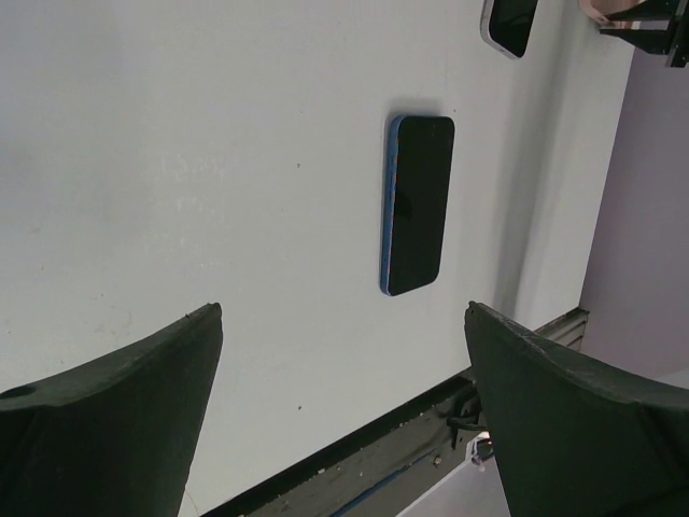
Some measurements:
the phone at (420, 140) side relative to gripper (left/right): right
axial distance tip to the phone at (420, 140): 0.20 meters
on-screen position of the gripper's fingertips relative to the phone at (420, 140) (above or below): below
